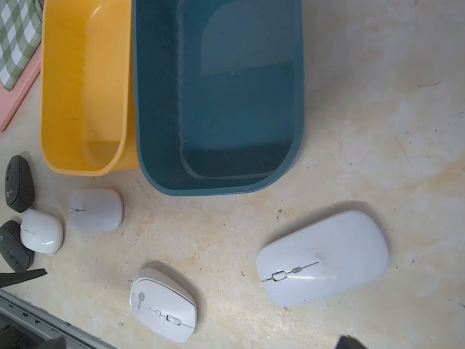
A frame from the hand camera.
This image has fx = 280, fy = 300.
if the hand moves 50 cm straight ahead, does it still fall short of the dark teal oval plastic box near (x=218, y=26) No
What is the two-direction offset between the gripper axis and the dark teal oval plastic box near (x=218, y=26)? 1.4 cm right, then 9.3 cm up.
